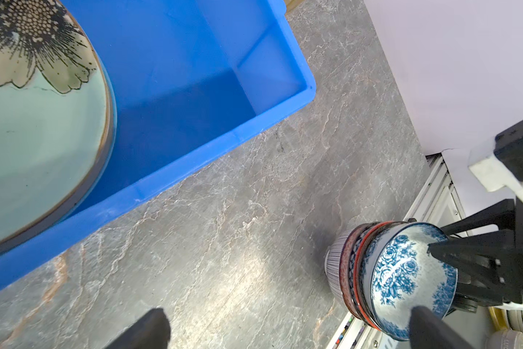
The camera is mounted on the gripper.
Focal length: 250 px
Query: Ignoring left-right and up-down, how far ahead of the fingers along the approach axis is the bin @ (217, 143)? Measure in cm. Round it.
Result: ~11 cm
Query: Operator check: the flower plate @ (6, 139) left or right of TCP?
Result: left
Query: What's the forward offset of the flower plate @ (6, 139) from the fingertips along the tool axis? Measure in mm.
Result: ~97 mm
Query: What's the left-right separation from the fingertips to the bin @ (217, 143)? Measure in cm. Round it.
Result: left by 5 cm
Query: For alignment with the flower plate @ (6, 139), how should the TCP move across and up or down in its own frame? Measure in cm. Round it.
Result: left by 18 cm, up by 4 cm
